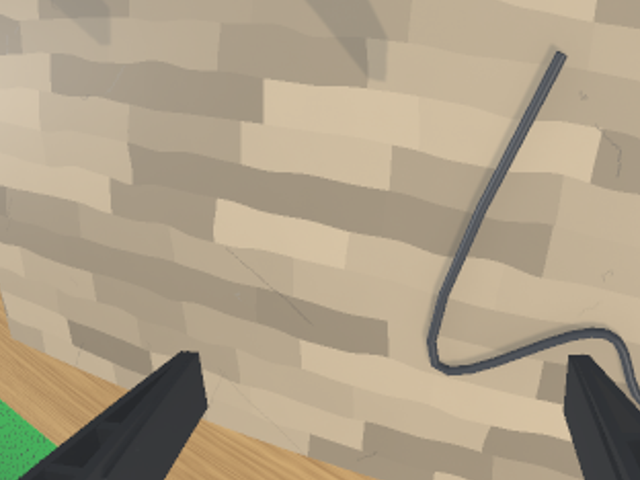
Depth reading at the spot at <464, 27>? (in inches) 6.5 in or so.
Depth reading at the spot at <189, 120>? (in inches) 8.5 in or so.
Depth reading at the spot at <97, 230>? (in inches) 10.1 in or so.
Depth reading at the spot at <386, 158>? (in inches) 7.5 in or so.
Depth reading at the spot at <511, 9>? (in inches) 6.2 in or so.
